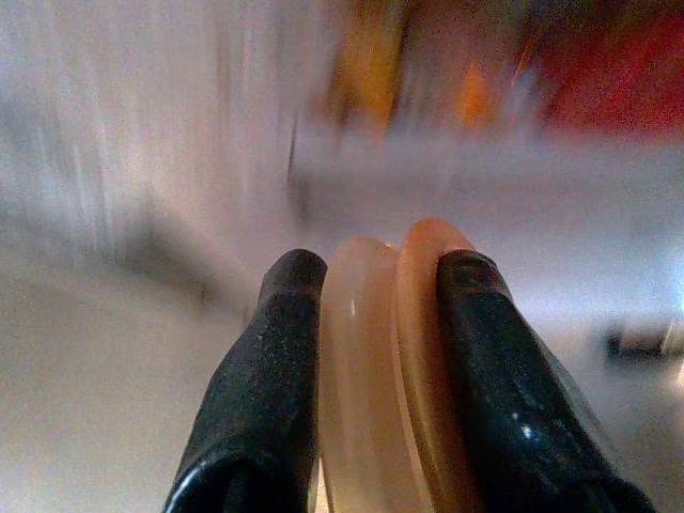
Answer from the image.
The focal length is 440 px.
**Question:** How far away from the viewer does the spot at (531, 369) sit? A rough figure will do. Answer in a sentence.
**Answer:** It's about 6 cm away.

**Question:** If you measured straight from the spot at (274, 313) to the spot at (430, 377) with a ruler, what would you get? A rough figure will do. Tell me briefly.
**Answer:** Looks like 3 cm.

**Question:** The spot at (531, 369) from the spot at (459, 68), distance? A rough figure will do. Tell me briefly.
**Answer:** Roughly 34 cm.

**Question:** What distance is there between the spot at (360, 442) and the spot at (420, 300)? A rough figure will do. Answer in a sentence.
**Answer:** It comes to 3 cm.

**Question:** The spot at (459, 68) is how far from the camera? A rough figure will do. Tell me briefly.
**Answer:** 35 cm or so.

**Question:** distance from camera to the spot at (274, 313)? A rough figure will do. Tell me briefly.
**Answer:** About 7 cm.

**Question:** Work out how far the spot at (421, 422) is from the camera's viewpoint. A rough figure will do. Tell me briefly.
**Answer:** Estimated at 7 cm.

